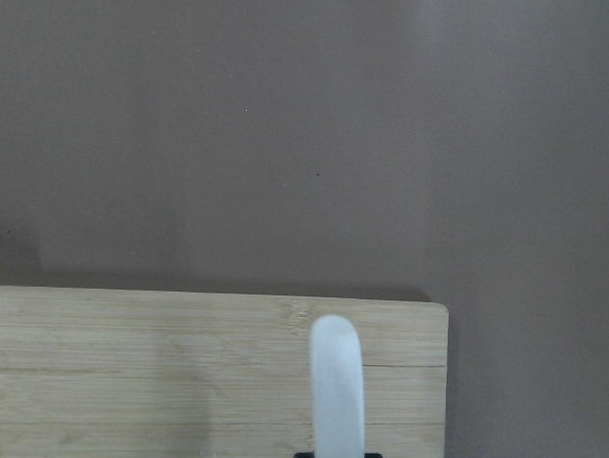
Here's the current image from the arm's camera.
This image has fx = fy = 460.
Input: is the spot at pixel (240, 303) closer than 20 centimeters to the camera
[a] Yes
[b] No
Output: b
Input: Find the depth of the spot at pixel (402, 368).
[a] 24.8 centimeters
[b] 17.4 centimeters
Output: a
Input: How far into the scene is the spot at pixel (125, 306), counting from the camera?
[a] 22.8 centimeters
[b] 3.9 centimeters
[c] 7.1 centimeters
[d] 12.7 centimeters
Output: a
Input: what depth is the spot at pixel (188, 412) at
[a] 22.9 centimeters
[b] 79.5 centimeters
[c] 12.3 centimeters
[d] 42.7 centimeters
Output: a
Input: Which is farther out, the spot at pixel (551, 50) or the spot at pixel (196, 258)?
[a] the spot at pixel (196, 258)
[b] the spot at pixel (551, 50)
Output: b
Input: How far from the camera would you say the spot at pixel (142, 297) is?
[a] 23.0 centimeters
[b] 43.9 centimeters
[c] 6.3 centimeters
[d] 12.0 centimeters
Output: a
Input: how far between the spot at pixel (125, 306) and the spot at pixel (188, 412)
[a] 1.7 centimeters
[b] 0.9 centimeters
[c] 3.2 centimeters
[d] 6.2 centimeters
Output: d
